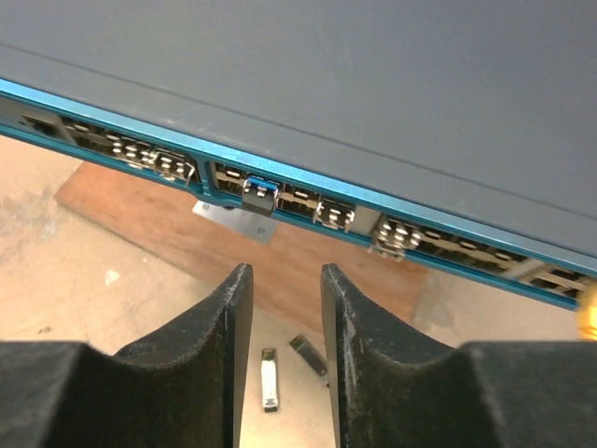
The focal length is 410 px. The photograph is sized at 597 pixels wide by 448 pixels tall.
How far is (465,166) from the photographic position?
0.15 m

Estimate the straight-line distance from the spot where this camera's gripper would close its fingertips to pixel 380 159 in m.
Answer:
0.06

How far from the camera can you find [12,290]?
455 mm

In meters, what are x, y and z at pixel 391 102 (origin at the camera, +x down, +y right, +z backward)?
(-0.048, 0.037, -0.162)

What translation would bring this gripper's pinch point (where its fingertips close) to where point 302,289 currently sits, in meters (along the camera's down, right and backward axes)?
(0.042, 0.009, -0.283)

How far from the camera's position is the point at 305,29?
175mm

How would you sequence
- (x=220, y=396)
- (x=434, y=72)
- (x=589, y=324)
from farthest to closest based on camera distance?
1. (x=434, y=72)
2. (x=589, y=324)
3. (x=220, y=396)

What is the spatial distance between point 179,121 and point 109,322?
36.2 centimetres

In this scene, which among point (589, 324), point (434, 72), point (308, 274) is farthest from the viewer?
point (308, 274)

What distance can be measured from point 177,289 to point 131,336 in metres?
0.07

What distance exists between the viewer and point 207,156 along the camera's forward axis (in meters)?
0.14

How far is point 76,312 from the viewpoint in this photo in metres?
0.44

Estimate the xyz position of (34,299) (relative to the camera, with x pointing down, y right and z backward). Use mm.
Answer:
(85, -301, -450)

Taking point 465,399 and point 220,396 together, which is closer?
point 465,399

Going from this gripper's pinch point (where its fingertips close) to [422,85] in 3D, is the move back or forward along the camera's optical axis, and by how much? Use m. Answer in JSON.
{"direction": "forward", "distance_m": 0.020}

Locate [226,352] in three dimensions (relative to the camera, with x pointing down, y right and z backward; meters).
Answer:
(0.029, -0.016, -0.090)

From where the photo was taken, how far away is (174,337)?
8.4 centimetres

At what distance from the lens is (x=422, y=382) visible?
0.152ft

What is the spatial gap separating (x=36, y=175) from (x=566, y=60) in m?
0.57

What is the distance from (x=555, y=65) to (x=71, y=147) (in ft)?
0.72

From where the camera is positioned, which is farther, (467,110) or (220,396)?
(467,110)

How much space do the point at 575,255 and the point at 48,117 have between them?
206 mm

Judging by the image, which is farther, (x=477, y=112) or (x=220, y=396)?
(x=477, y=112)

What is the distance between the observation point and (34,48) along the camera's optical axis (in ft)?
0.51

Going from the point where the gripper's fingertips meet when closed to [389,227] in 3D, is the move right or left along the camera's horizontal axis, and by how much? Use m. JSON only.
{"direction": "right", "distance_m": 0.038}

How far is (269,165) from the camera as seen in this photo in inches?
5.64

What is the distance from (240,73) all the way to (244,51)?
12mm
